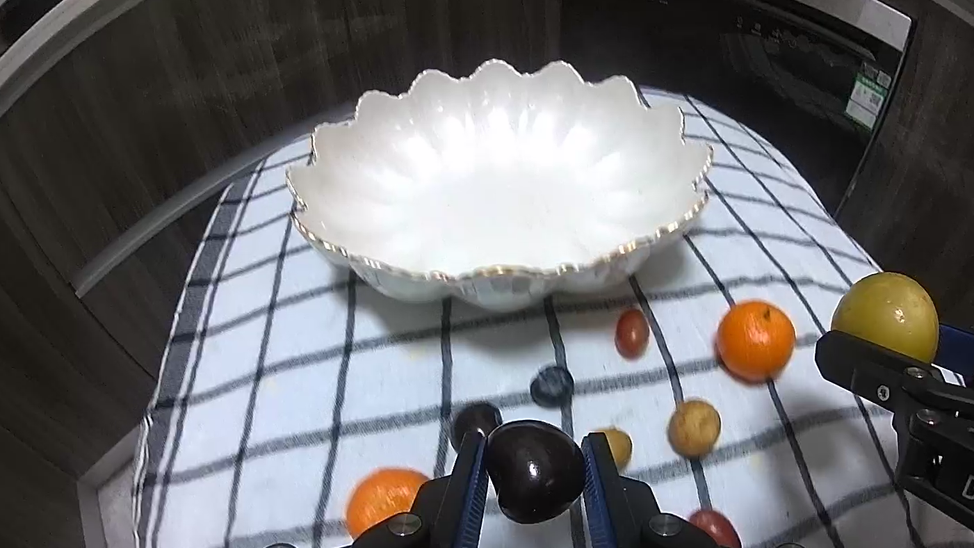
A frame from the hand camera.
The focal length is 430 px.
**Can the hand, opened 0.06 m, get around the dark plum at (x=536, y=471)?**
Yes

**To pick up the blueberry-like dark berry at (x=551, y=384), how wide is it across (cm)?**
2.2 cm

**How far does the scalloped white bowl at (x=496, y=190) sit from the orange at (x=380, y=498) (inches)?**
9.5 in

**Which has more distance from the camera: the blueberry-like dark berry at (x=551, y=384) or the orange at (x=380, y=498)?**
The blueberry-like dark berry

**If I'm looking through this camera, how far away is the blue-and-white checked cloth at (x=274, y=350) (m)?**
0.232 m

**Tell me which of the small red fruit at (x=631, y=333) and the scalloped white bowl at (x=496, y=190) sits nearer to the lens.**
The small red fruit

